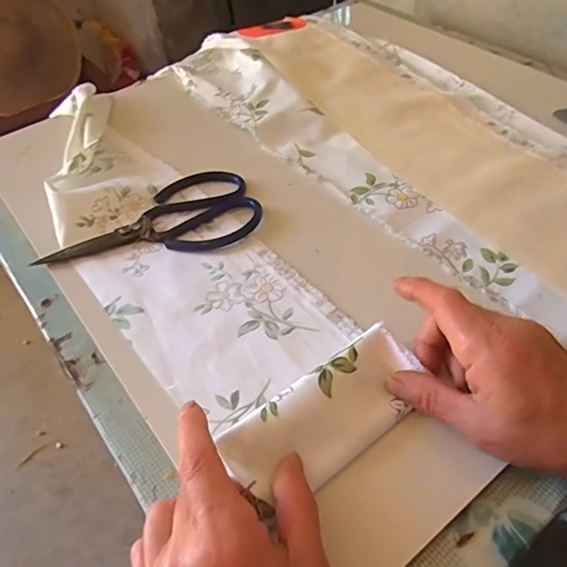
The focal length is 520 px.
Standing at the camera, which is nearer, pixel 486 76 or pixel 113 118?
pixel 113 118

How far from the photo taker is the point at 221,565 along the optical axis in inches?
8.86

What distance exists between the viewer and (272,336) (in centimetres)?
38.6

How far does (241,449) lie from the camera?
300 mm

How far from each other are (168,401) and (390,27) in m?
0.664

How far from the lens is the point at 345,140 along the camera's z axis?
0.534m

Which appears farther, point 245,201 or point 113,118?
point 113,118

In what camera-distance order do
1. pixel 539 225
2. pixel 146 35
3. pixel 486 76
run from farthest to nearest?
pixel 146 35
pixel 486 76
pixel 539 225

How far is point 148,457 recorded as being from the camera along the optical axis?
1.121 ft

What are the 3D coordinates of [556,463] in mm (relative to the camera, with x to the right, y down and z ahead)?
(146, 96, 275)

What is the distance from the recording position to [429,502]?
0.308 meters

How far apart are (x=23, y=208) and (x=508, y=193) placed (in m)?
0.463

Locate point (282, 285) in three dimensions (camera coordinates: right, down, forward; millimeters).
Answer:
(-1, 1, 420)

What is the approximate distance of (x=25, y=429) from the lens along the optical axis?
109.7cm

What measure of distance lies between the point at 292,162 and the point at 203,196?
0.102 meters

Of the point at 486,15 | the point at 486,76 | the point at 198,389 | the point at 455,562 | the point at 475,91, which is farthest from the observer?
the point at 486,15

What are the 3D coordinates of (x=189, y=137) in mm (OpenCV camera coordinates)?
(-104, -161, 571)

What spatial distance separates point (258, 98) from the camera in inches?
23.20

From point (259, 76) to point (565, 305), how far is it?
0.426 m

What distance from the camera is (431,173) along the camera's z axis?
1.618 feet

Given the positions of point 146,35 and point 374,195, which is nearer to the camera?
point 374,195

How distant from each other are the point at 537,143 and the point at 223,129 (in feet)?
1.077

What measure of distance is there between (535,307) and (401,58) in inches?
16.45
